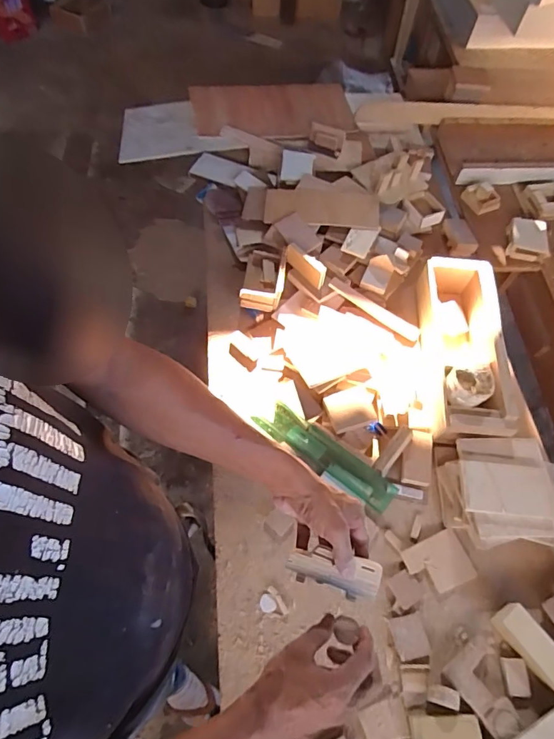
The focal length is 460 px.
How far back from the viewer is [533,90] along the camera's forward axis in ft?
3.608

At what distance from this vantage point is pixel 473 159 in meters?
1.003

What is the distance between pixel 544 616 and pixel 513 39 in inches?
52.07

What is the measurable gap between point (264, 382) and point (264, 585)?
309mm

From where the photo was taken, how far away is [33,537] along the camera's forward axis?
0.849 feet

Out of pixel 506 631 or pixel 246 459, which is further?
pixel 506 631

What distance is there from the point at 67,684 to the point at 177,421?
23.7cm

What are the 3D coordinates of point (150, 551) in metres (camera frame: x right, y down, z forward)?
(-0.110, 0.158, 0.389)

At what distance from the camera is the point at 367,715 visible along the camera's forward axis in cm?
55.3

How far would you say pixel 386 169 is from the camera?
37.51 inches

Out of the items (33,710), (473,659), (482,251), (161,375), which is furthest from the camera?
(482,251)

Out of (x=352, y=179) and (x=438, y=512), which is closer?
(x=438, y=512)

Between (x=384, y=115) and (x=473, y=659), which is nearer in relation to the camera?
(x=473, y=659)

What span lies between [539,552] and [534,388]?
117.1 cm

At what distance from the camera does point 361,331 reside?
0.813 m

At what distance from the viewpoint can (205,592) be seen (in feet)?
4.266

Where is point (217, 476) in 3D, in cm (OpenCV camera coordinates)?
(-9.2, 16.3, 68.9)

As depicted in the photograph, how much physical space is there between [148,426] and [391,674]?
440mm

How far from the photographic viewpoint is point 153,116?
1.091 m

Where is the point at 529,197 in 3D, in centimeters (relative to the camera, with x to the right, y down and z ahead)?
(52.4, -35.9, 97.4)

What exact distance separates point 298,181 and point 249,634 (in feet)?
2.594

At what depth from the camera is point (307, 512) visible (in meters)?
0.491

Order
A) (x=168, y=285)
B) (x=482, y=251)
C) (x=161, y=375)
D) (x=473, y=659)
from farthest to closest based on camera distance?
(x=168, y=285)
(x=482, y=251)
(x=473, y=659)
(x=161, y=375)
